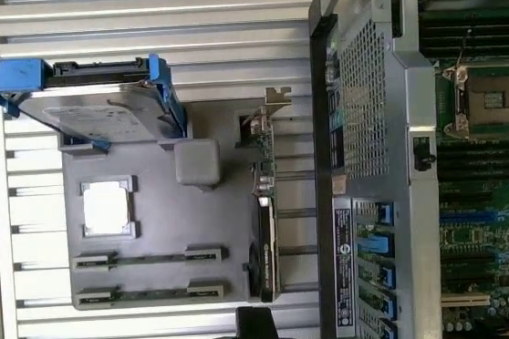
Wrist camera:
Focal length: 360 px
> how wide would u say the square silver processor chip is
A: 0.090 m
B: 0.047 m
B
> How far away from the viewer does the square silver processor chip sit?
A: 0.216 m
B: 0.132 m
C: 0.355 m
C
